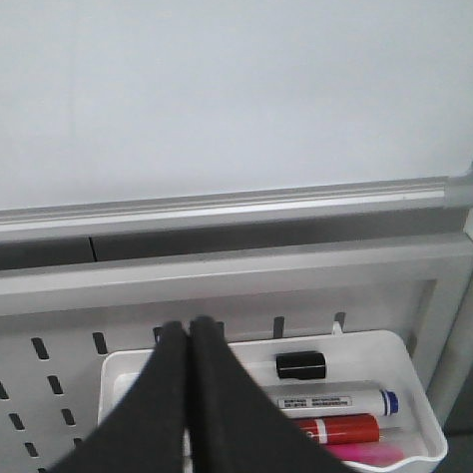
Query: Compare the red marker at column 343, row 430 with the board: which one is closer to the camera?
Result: The board
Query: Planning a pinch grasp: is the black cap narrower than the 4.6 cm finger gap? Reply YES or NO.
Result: YES
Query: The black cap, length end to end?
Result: Roughly 3.3 cm
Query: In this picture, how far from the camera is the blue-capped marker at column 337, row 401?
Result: Roughly 32.3 cm
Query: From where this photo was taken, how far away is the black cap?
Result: Roughly 33.4 cm
